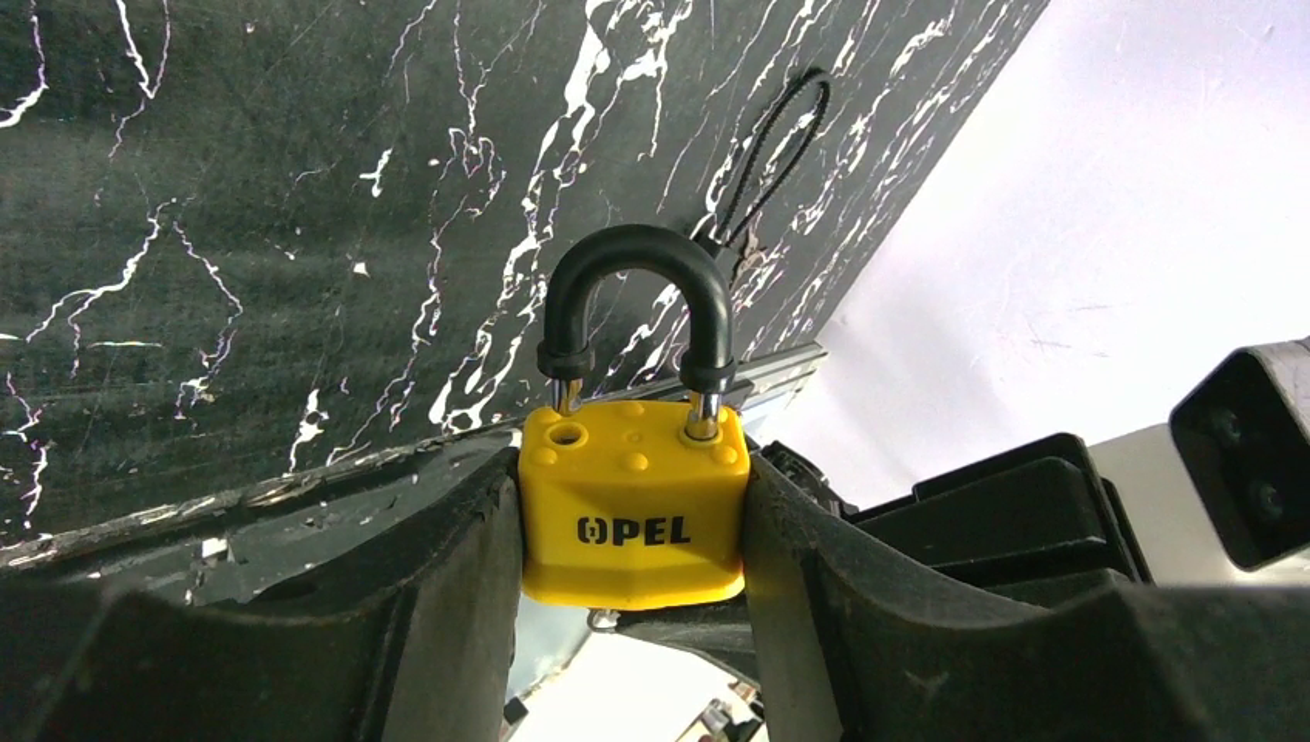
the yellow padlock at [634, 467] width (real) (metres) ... 0.041
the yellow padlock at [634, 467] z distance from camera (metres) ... 0.121
